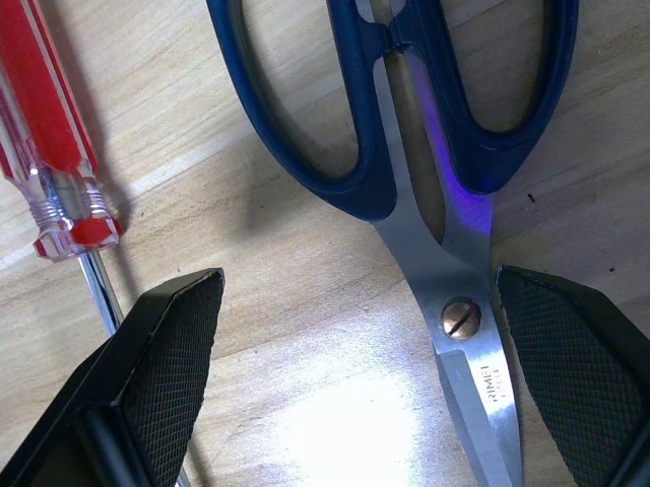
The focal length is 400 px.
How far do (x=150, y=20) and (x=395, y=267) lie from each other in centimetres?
10.6

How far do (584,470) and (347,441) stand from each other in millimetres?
72

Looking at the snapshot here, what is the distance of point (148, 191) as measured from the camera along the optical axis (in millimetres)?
130

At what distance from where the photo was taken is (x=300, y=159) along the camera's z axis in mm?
112

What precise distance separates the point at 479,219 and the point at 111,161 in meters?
0.117

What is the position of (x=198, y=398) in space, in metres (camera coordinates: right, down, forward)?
(-0.026, 0.032, 0.084)

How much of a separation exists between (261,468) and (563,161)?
0.131m

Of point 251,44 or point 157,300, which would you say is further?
point 251,44

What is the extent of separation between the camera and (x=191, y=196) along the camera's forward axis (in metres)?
0.127

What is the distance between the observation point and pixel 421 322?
112 millimetres

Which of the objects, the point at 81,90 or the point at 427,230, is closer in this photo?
the point at 427,230

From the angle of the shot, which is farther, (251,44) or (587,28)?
(251,44)

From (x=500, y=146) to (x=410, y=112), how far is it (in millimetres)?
24

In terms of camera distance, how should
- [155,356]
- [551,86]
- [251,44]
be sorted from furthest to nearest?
[251,44] → [551,86] → [155,356]

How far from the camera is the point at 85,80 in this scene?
0.131 meters

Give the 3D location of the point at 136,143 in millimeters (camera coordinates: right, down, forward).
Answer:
(-61, -34, 129)

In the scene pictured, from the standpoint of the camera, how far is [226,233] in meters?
0.125

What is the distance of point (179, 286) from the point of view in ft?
0.271

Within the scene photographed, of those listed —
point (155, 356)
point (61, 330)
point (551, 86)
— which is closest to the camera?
point (155, 356)

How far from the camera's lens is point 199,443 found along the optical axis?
13.8 centimetres

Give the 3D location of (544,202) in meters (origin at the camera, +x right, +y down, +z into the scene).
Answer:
(0.057, -0.011, 0.101)

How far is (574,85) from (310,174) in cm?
6.9

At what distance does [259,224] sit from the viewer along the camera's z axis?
122mm
